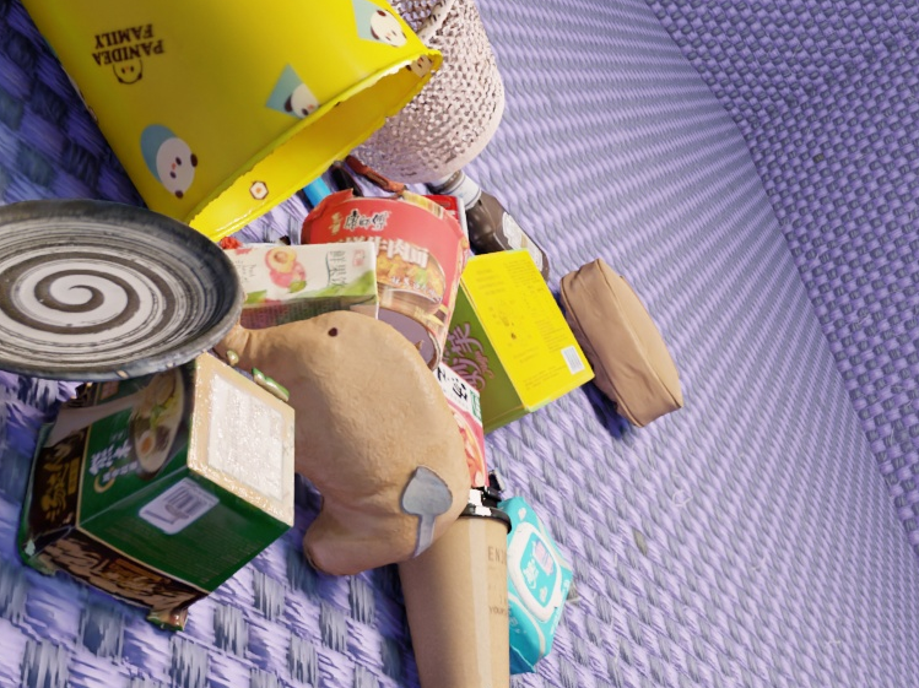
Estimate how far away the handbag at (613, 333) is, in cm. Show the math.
Endpoints: (581, 265), (657, 419)
True size ≈ 20.7 cm
Apparent size = √((657 − 581)² + (419 − 265)²) = 172 px
Focal length ≈ 1130 px
Distance from the camera = focal length × true size / apparent size = 1130 × 20.7 / 172 = 136.0 cm
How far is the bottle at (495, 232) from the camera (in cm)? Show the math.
Endpoints: (451, 174), (546, 279)
True size ≈ 15.9 cm
Apparent size = √((546 − 451)² + (279 − 174)²) = 142 px
Distance from the camera = focal length × true size / apparent size = 1130 × 15.9 / 142 = 126.5 cm
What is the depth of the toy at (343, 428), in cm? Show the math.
Endpoints: (303, 320), (408, 560)
True size ≈ 17.5 cm
Apparent size = √((408 − 303)² + (560 − 320)²) = 262 px
Distance from the camera = focal length × true size / apparent size = 1130 × 17.5 / 262 = 75.5 cm
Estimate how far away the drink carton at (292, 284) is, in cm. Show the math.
Endpoints: (241, 287), (376, 274)
True size ≈ 9.4 cm
Apparent size = √((376 − 241)² + (287 − 274)²) = 136 px
Distance from the camera = focal length × true size / apparent size = 1130 × 9.4 / 136 = 78.1 cm
